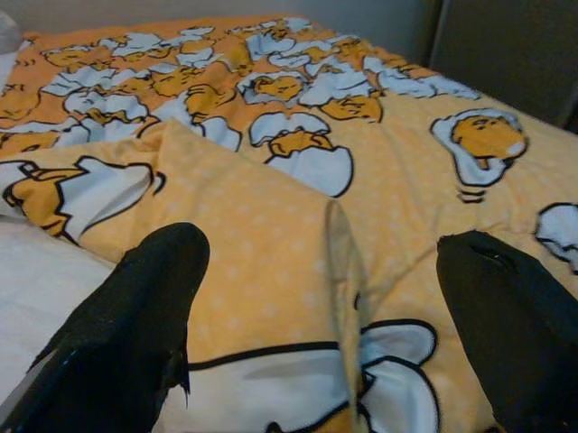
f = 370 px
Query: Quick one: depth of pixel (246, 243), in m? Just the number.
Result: 0.312
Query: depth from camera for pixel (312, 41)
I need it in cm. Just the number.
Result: 97.3
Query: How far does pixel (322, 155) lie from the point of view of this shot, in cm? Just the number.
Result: 51.4
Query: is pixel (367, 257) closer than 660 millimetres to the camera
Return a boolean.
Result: True
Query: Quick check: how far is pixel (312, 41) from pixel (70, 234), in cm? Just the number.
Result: 80.8
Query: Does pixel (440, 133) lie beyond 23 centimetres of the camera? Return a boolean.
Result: True
